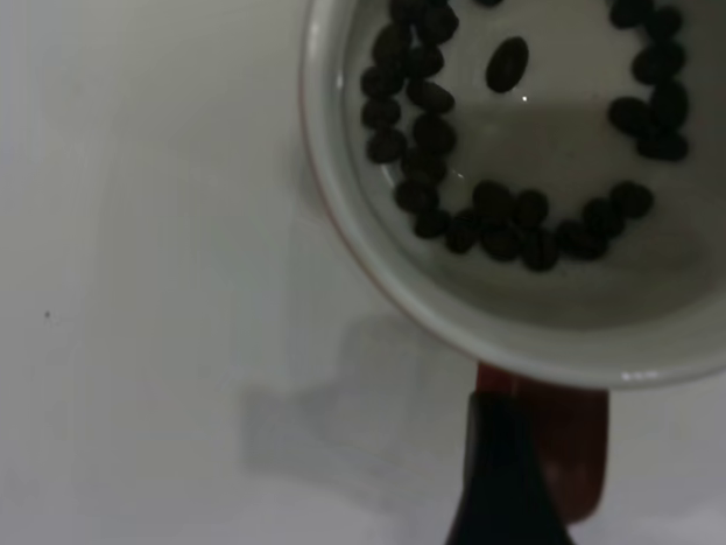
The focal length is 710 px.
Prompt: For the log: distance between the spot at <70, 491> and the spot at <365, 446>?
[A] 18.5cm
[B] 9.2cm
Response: [B] 9.2cm

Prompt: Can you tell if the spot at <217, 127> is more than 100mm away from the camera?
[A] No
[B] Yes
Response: [B] Yes

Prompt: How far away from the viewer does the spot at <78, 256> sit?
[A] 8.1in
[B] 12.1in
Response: [A] 8.1in

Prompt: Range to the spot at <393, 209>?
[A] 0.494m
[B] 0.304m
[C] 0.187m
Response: [C] 0.187m

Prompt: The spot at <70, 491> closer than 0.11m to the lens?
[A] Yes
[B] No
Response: [B] No

